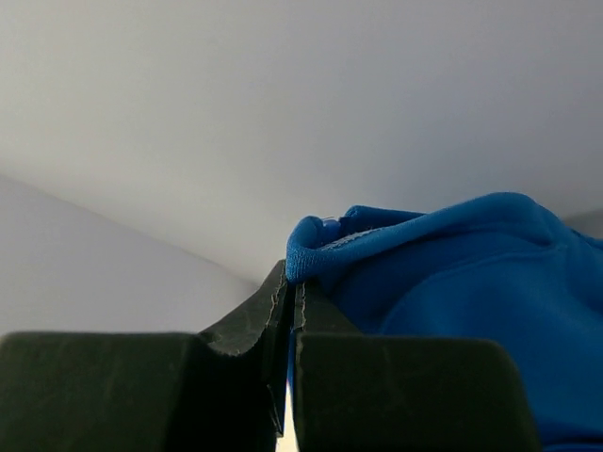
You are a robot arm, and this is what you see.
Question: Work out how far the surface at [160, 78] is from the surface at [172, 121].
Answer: Approx. 6.2 centimeters

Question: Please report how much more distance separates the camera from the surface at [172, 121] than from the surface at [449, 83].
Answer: Approx. 13.4 centimeters

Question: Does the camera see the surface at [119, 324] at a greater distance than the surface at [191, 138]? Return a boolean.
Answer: True

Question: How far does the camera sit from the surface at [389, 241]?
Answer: Approx. 14.2 centimeters

